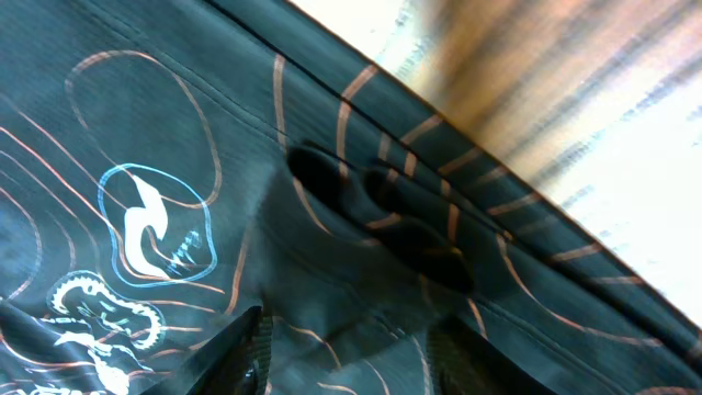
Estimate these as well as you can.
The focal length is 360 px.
1. Lateral shift needed to align the end effector with the patterned fabric at (235,177)? No need to be exact.
29 millimetres left
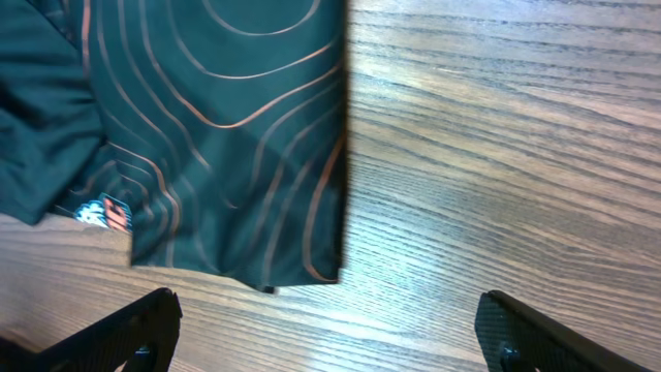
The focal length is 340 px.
2. Lateral shift needed to align the end effector with the patterned fabric at (214,169)? No need to be exact.
74 millimetres left
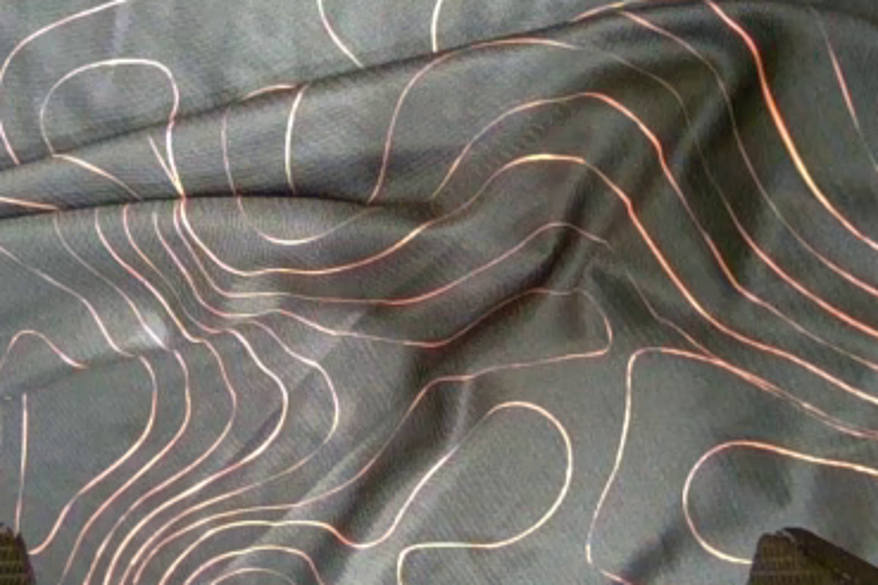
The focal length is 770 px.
3. Lateral shift needed to align the end effector with the patterned fabric at (403,238)? No need to be exact.
3 millimetres right
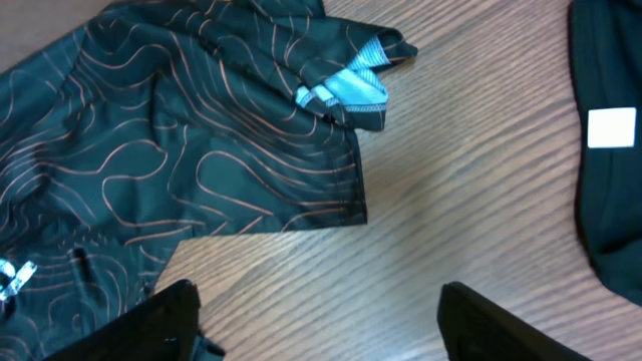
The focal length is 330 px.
4. Lateral shift needed to align the end effector with the patterned fabric at (166,149)? No need to be exact.
130 millimetres left
